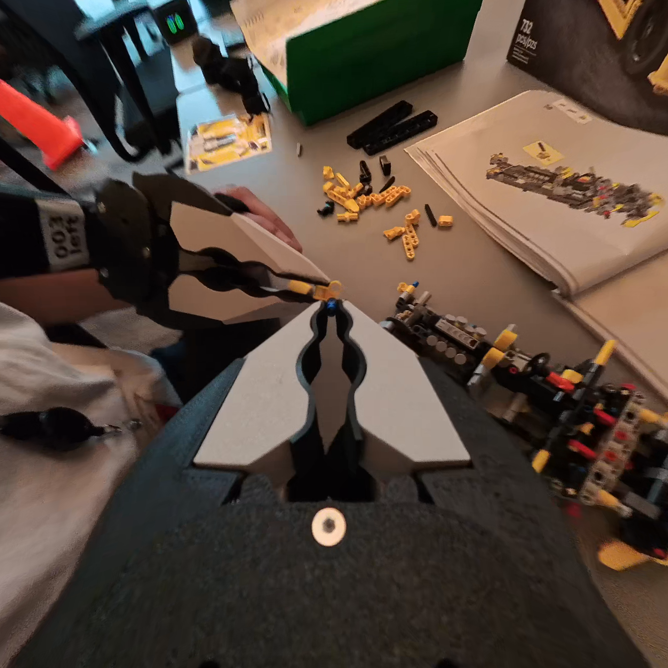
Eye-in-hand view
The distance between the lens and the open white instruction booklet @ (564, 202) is 28.3 cm.
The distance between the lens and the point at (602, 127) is 32.3 cm.
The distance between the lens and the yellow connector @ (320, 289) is 15.8 cm.
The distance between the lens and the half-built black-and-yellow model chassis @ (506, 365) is 19.4 cm.
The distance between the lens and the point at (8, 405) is 18.0 cm.
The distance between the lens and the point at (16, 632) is 13.7 cm.
